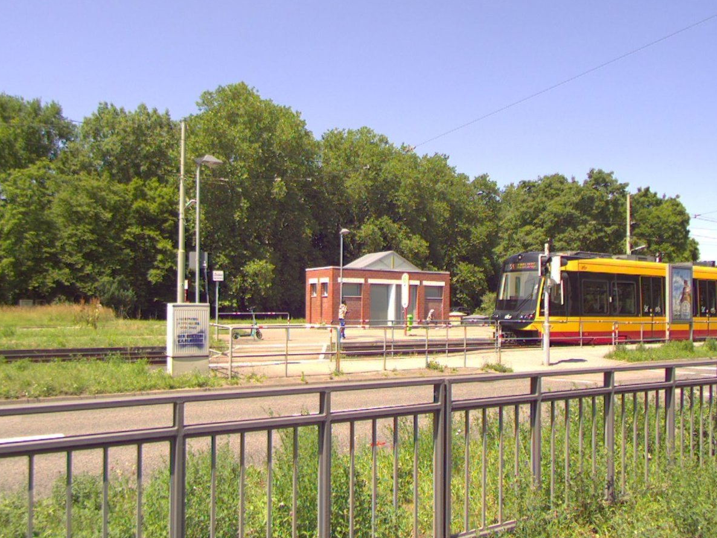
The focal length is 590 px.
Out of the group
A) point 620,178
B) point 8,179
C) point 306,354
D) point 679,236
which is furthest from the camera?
point 679,236

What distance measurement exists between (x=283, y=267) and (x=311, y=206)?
8.56m

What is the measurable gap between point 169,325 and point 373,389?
159 inches

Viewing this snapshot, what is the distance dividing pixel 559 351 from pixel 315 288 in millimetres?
17591

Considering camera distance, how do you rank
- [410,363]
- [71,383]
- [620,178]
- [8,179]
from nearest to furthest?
[71,383] → [410,363] → [8,179] → [620,178]

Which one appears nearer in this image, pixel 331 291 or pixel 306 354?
pixel 306 354

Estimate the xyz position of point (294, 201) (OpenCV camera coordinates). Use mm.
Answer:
(-6390, -6337, 58343)

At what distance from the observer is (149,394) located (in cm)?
1006

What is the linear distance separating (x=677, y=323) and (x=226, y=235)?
3849 centimetres

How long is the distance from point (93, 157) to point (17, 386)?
52.9 meters

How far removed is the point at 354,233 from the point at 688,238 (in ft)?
138

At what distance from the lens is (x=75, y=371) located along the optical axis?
1019 centimetres

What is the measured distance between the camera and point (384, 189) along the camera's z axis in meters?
73.4

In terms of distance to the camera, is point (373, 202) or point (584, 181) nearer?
point (584, 181)

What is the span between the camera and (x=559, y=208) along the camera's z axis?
61.9 metres

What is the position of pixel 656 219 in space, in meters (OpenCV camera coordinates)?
(32.56, -5.15, 67.53)

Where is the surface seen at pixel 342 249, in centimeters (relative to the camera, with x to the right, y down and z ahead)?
(-217, -242, 7771)

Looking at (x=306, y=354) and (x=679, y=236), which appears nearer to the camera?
(x=306, y=354)

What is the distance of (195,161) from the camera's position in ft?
42.8

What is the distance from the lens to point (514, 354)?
17548mm

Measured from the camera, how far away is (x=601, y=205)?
61.9 m

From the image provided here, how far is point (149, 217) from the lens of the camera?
170 feet

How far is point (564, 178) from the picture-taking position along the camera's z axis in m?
67.2
